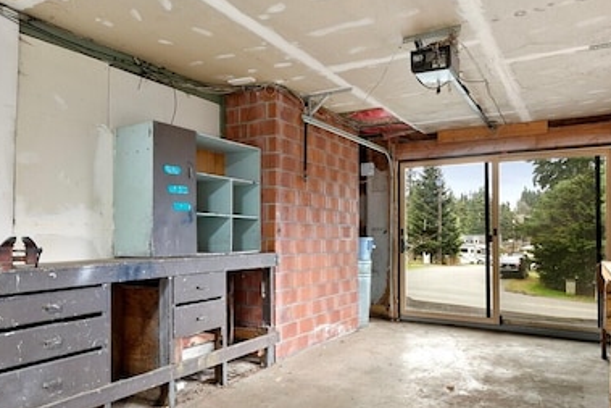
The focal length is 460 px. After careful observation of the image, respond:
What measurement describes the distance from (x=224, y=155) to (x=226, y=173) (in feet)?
0.55

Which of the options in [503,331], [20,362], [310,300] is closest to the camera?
[20,362]

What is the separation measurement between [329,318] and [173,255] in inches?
91.1

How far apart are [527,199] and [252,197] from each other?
14.6ft

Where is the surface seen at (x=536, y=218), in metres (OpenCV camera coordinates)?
(3.38, 0.24, 6.91)

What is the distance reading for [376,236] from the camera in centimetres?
658

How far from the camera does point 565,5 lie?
2.86 meters

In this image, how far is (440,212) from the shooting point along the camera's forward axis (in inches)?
357

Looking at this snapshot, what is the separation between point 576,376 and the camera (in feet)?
12.6

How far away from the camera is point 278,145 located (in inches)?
171

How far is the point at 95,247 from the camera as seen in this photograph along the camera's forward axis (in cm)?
323

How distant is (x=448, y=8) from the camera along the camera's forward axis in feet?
9.44

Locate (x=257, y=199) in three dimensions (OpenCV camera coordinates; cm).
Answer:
(-45, -3, 424)

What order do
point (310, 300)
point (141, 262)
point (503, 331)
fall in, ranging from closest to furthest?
1. point (141, 262)
2. point (310, 300)
3. point (503, 331)

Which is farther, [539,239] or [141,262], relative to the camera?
[539,239]

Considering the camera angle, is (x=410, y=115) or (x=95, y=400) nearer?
(x=95, y=400)

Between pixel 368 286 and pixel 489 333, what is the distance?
1.54 metres

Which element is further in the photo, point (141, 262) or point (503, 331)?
point (503, 331)

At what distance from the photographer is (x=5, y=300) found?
6.81 ft

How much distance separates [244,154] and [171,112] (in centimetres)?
74

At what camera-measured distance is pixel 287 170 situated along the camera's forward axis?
4469 millimetres

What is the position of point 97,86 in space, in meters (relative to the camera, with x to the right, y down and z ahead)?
(-1.50, -0.84, 3.32)

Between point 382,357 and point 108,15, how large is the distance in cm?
360
